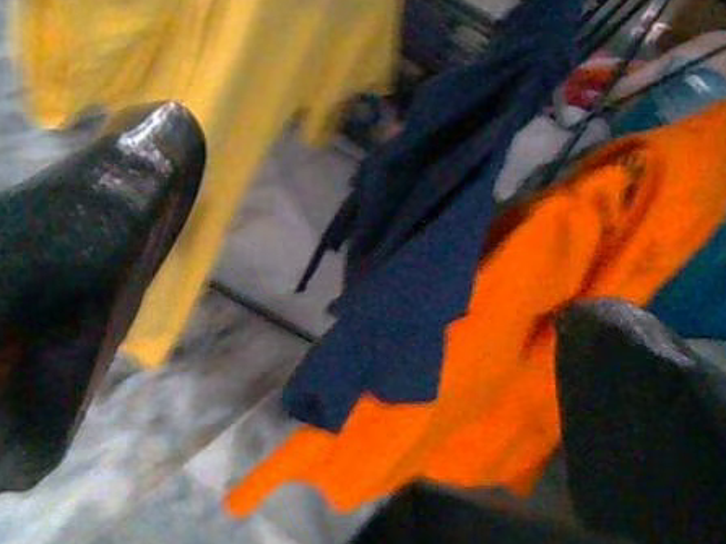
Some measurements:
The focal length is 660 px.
what is distance of pixel (x=117, y=250) to the camera 67 mm.
Which is closest to the camera between pixel (x=142, y=122) and pixel (x=51, y=272)? Pixel (x=51, y=272).
Which of pixel (x=247, y=348) and pixel (x=608, y=361) is the camera farther from? Pixel (x=247, y=348).
What is the distance between pixel (x=51, y=272) and pixel (x=142, y=122), measured point to point? 30 mm.
Depth estimate for pixel (x=182, y=189), please. 81 mm.
How far away from the viewer does pixel (x=127, y=233) sit? 68 mm.
how far away is pixel (x=182, y=189) from pixel (x=127, y=233) 14 mm.
